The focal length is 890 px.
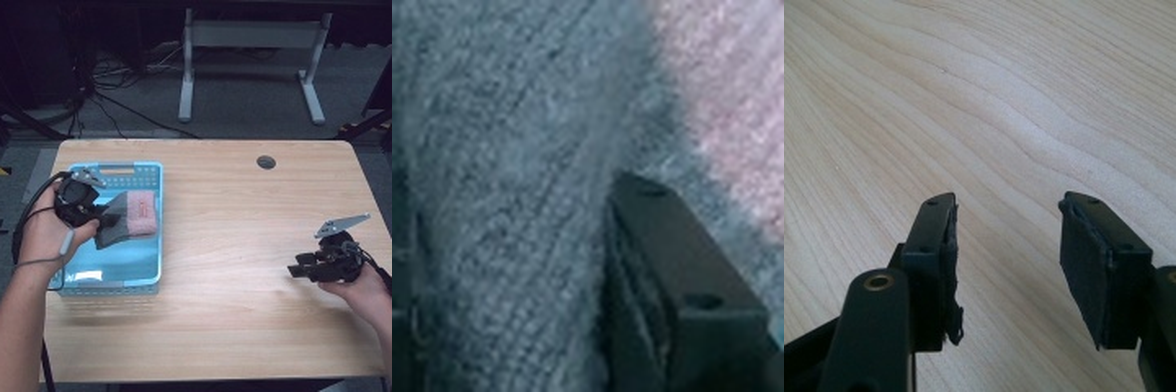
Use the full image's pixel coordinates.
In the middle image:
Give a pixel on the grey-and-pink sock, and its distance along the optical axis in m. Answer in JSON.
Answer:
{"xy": [536, 120], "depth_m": 0.102}

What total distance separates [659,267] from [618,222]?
0.014 meters

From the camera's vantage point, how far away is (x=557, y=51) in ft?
0.346

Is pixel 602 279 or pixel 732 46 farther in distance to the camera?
pixel 732 46

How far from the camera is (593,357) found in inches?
3.78

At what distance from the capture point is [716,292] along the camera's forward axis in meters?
0.084

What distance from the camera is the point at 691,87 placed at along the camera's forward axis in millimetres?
126

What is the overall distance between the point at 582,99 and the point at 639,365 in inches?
1.31

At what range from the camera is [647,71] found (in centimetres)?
12.1

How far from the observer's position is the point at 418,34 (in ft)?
0.352

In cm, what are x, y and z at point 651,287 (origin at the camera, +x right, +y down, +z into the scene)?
(0.6, 0.9, 8.7)

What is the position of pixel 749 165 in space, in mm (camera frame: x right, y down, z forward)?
(22, -4, 130)

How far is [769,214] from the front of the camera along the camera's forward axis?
13.0 cm

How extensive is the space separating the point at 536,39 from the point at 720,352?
44mm

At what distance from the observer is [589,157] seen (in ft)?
0.339

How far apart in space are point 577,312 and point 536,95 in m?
0.025
